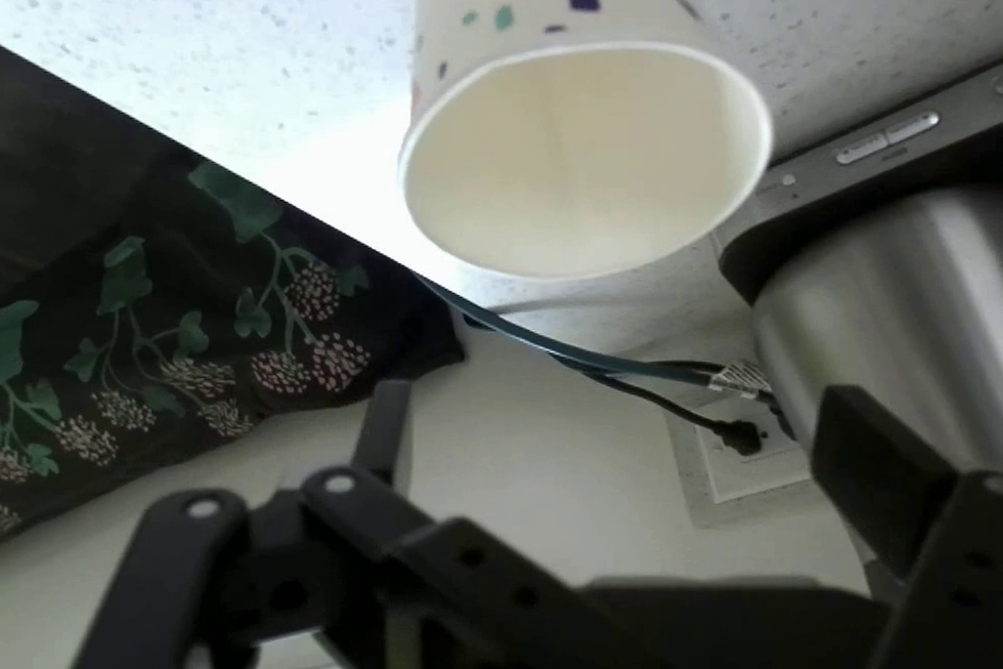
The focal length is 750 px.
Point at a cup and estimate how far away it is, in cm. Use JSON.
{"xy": [589, 142], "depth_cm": 20.9}
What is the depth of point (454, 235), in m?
0.192
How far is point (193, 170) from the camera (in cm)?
78.7
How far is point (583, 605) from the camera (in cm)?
8.1
